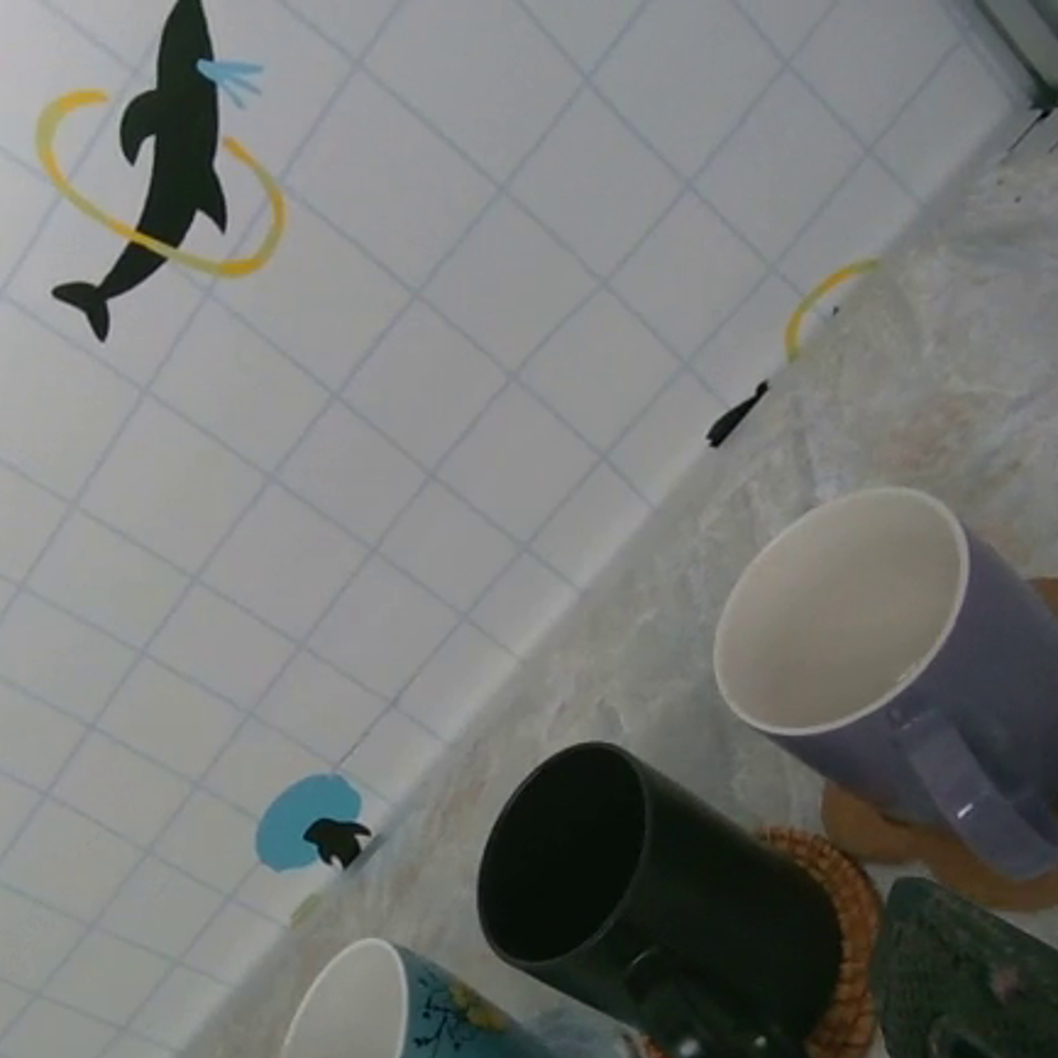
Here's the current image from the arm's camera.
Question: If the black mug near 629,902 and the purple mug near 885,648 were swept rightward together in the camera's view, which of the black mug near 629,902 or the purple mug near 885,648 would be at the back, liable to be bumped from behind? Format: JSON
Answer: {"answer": "the black mug"}

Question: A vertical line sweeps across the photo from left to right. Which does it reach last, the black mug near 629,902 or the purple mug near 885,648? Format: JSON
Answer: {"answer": "the purple mug"}

